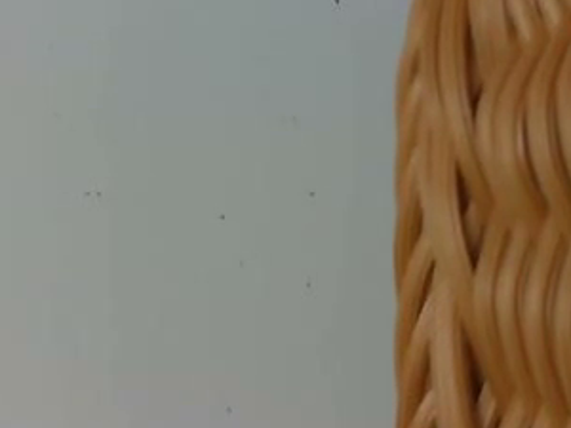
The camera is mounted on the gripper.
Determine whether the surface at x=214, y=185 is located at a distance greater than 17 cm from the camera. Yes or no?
yes
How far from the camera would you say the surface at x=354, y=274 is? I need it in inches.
The surface at x=354, y=274 sits about 12.5 in away.
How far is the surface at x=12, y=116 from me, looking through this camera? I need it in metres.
That's 0.274 m.
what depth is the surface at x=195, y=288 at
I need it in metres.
It's roughly 0.294 m from the lens.
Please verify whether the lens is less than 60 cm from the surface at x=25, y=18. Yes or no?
yes
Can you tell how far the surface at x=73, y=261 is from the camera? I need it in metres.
That's 0.279 m.
